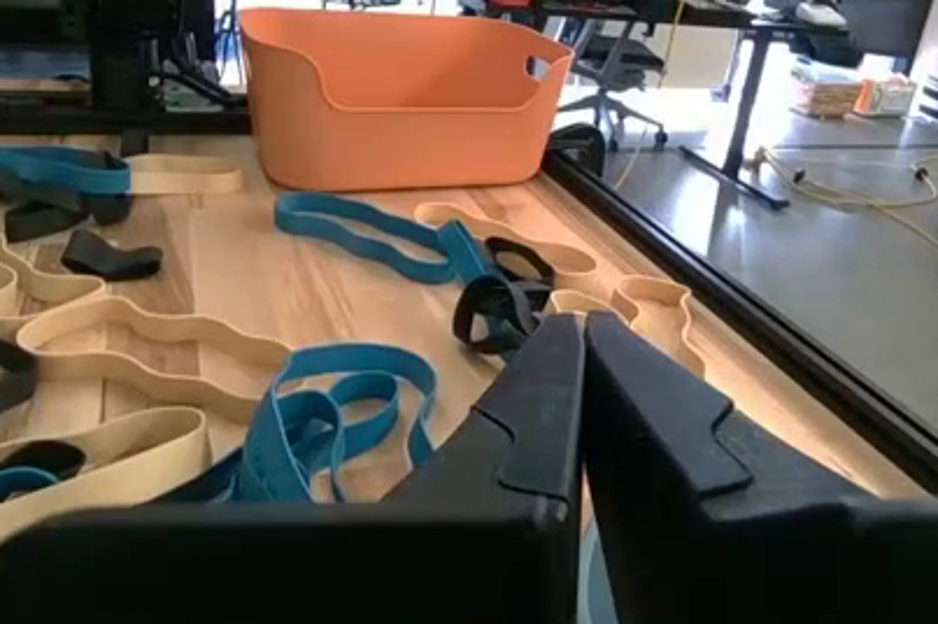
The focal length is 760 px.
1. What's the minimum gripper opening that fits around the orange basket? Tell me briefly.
Close to 24.8 cm.
